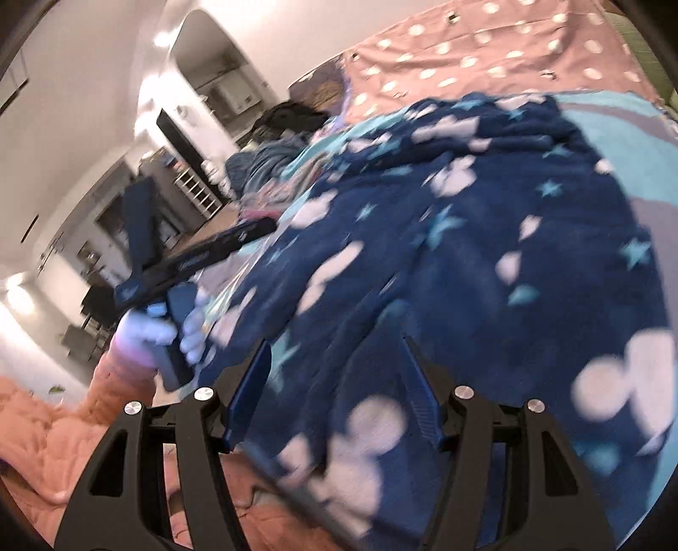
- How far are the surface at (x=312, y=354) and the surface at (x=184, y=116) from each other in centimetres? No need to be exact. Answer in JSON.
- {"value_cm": 371}
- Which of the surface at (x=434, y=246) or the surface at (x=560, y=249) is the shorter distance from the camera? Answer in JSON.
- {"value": "surface at (x=560, y=249)"}
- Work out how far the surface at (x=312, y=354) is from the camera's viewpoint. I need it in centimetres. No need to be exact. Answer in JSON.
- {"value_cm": 17}
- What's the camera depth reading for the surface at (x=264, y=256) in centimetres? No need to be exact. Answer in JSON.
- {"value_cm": 34}
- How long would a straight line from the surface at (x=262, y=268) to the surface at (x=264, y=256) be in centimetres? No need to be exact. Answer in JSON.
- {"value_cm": 4}
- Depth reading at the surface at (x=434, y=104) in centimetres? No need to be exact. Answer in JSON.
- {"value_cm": 42}
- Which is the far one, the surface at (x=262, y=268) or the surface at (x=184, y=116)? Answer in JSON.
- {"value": "surface at (x=184, y=116)"}
